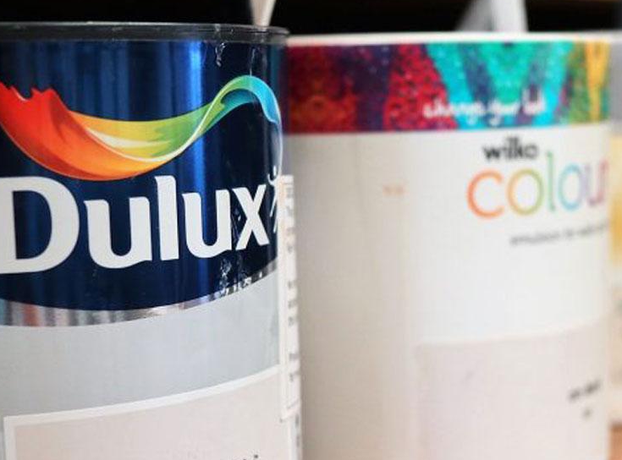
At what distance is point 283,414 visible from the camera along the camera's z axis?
0.50 metres

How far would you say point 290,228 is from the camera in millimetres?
527

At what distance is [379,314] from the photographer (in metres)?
0.62

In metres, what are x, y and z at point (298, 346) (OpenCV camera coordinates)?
(-0.01, 0.05, 0.57)

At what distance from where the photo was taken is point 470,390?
0.62m

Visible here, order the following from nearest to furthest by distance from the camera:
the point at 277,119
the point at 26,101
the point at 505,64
the point at 26,101, the point at 277,119, the point at 505,64

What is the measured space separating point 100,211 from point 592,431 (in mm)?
351

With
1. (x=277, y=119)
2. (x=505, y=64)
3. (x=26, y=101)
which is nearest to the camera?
(x=26, y=101)

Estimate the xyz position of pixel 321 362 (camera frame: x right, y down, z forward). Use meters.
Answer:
(0.00, 0.06, 0.63)

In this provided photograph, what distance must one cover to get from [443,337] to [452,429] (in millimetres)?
44

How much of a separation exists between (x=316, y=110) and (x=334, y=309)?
0.31 feet

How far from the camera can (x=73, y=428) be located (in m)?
0.42

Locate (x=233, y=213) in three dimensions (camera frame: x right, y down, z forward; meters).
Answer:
(-0.03, -0.01, 0.46)

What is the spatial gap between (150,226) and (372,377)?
22cm

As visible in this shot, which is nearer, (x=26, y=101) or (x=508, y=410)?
(x=26, y=101)

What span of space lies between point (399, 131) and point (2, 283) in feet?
0.80

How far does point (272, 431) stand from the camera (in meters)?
0.49

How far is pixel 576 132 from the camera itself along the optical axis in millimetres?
653

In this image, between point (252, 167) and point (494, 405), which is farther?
point (494, 405)

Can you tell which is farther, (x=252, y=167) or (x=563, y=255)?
(x=563, y=255)

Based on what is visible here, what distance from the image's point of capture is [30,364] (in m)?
0.42

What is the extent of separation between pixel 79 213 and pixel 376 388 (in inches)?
9.7

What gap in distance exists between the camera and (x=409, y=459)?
2.05 ft
